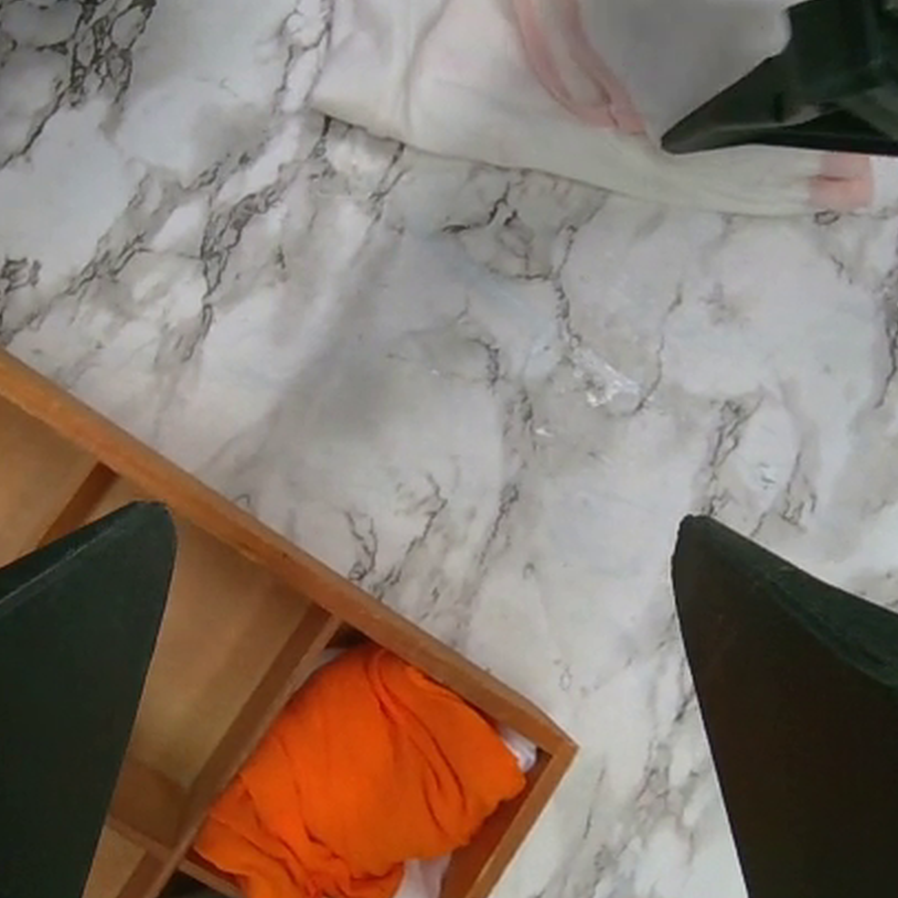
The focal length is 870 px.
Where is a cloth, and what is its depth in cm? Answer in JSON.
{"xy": [373, 773], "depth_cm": 26.1}
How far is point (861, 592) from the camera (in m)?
0.35
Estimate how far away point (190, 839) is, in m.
0.24
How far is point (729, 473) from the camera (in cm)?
33.7
